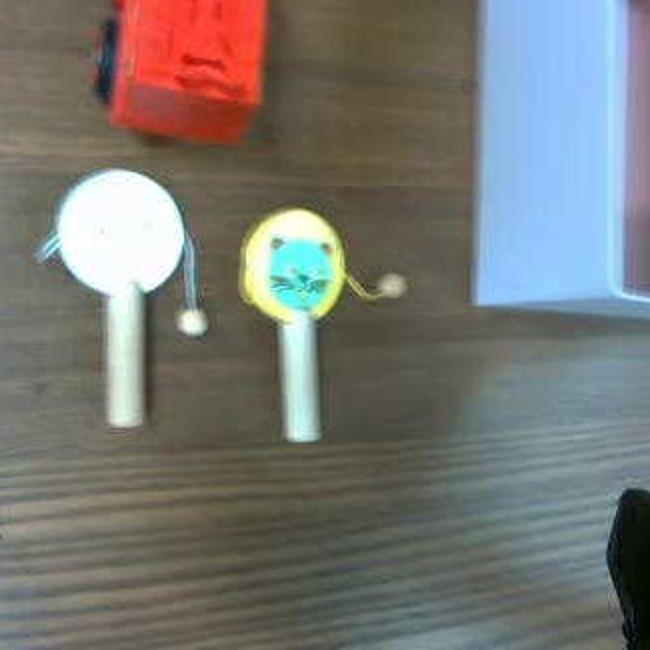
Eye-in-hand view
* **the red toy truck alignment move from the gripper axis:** left by 4.0 centimetres, then up by 5.1 centimetres
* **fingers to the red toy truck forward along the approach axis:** 16.7 centimetres
